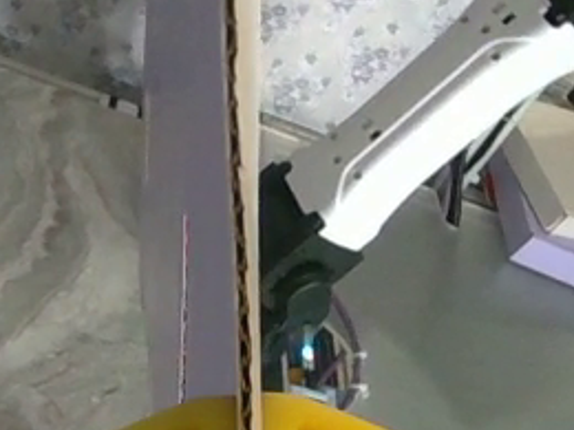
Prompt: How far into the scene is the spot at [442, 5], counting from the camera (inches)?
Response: About 33.2 in.

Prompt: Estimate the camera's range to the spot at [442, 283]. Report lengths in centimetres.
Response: 84.5 cm from the camera.

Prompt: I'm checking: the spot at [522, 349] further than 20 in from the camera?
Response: Yep

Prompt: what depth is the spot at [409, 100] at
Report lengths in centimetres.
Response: The depth is 52.6 cm.

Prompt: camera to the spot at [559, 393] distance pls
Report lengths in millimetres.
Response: The depth is 811 mm.

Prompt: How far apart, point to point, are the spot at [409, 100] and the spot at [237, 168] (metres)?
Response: It's about 0.463 m.

